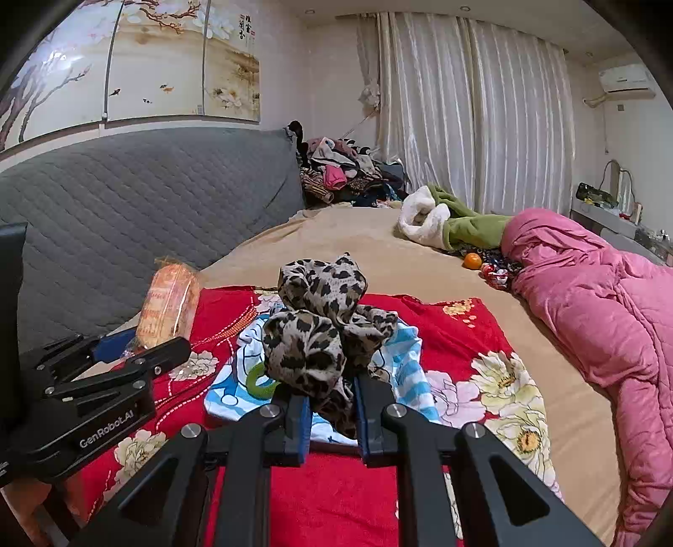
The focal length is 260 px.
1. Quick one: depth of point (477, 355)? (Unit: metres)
Roughly 0.414 m.
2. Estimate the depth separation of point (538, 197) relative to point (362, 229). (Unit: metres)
Just about 0.751 m.
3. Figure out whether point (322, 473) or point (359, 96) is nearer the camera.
Point (322, 473) is closest.
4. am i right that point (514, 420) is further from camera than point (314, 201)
no
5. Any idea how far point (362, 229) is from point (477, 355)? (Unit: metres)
Roughly 0.898 m in a straight line.
